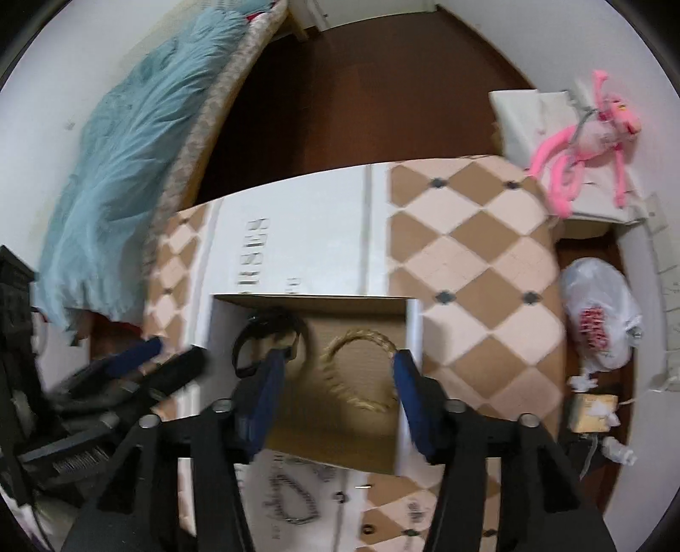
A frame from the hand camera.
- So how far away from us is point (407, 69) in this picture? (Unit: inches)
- Point (407, 69) appears at a camera distance of 35.1 in.
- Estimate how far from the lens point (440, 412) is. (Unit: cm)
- Measured from the camera, point (440, 412) is 7.7 cm away.
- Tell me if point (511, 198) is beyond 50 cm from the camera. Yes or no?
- no
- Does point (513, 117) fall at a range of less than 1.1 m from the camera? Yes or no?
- yes
